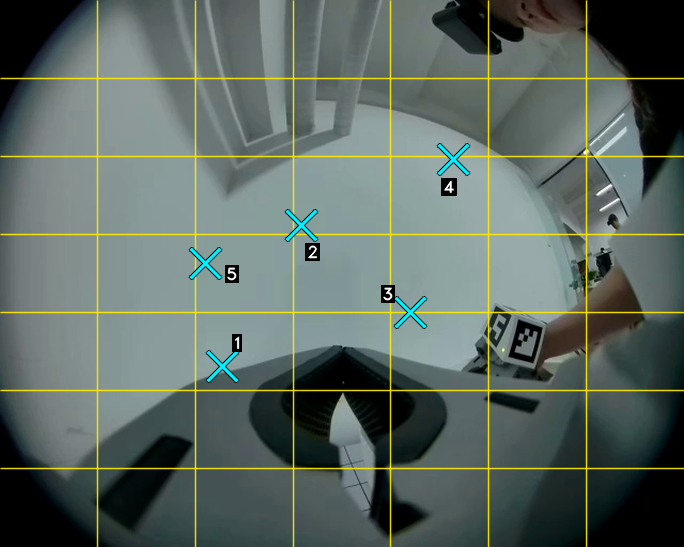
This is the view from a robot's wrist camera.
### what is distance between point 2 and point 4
109.6 centimeters.

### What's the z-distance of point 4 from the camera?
81.4 centimeters.

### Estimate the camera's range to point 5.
42.0 centimeters.

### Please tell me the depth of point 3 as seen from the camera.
50.6 centimeters.

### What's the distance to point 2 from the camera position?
53.3 centimeters.

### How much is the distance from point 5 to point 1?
33.2 centimeters.

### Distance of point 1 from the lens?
38.9 centimeters.

